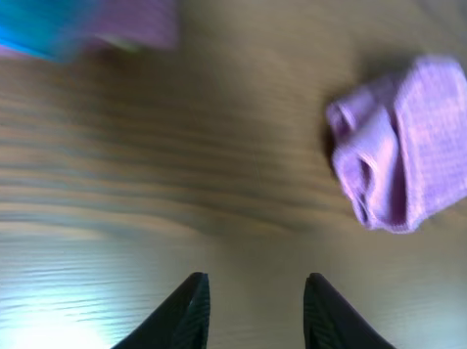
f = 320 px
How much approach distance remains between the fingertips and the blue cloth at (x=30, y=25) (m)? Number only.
0.086
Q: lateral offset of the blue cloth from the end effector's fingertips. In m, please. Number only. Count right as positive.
-0.100
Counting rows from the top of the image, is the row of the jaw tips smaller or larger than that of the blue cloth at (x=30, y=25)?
larger
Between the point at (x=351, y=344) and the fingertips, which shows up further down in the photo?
the point at (x=351, y=344)
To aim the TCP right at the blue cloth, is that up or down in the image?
up
